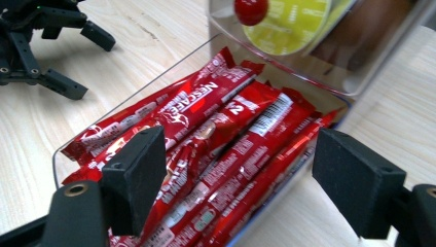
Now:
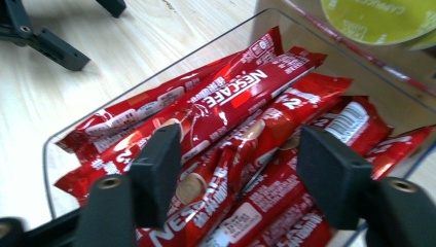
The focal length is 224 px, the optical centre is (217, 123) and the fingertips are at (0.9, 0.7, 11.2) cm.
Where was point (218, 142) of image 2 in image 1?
[184, 140]
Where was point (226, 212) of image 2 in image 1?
[187, 191]
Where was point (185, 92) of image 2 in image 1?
[157, 105]
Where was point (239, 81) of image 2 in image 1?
[196, 93]
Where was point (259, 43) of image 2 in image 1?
[213, 62]
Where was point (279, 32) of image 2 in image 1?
[229, 51]
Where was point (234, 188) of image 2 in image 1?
[194, 174]
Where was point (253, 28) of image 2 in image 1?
[211, 48]
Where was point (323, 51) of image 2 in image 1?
[262, 62]
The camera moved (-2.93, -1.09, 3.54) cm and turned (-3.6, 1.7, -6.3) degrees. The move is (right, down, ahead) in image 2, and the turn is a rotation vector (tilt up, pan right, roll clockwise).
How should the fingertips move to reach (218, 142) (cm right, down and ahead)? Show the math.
Same point in image 1: (184, 140)
Lens distortion: small
Corrected for the turn = (184, 140) rotated by (3.6, -1.7, 6.3) degrees = (176, 122)
Parallax in x = 176 - 218 = -42 px
Pixels from centre = 176 - 217 = -41 px
Depth = (focal length × move right - pixels from centre × move ahead) / parallax = (224 × (-2.93) - (-41) × 3.54) / (-42) = (-656.32 - (-145.14)) / (-42) = -511.18 / (-42) = 12.2 cm
Right of the camera = (x - centre x) × depth / focal length = (218 - 217) × 12.2 / 224 = 0.1 cm
Down from the camera = (y - centre y) × depth / focal length = (142 - 123) × 12.2 / 224 = 1.0 cm
Offset = (right, down, depth) - fingertips = (0.1, 1.0, 12.2) - (0.9, 0.7, 11.2) = (-0.8, 0.3, 1.0) cm
Between the fingers? maybe
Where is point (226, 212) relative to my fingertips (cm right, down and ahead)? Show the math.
Same point in image 1: (187, 191)
Lens distortion: small
Corrected for the turn = (187, 191) rotated by (3.6, -1.7, 6.3) degrees = (174, 172)
Parallax in x = 174 - 226 = -52 px
Pixels from centre = 174 - 217 = -43 px
Depth = (focal length × move right - pixels from centre × move ahead) / parallax = (224 × (-2.93) - (-43) × 3.54) / (-52) = (-656.32 - (-152.22)) / (-52) = -504.1 / (-52) = 9.7 cm
Right of the camera = (x - centre x) × depth / focal length = (226 - 217) × 9.7 / 224 = 0.4 cm
Down from the camera = (y - centre y) × depth / focal length = (212 - 123) × 9.7 / 224 = 3.9 cm
Offset = (right, down, depth) - fingertips = (0.4, 3.9, 9.7) - (0.9, 0.7, 11.2) = (-0.5, 3.2, -1.5) cm
Between the fingers? no
